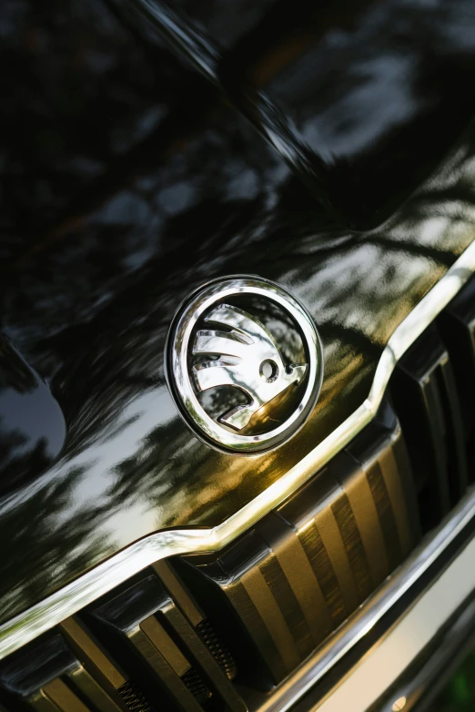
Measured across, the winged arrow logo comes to 0.05 m.
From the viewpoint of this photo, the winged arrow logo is 0.54 m away.
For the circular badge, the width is 0.09 m.
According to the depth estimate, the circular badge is 0.54 m from the camera.
